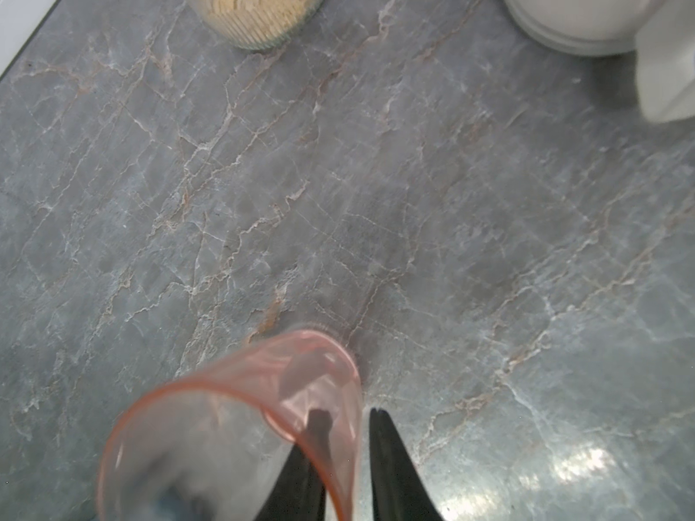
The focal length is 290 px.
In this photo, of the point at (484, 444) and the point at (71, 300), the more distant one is the point at (71, 300).
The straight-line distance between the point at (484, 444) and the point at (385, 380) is 49 mm.
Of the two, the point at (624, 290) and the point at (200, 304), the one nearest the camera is the point at (624, 290).
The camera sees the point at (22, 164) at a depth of 224 mm.
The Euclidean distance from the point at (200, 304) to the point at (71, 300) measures 113 mm.
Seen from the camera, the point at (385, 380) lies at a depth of 143 mm.
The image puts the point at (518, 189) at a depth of 127 mm.
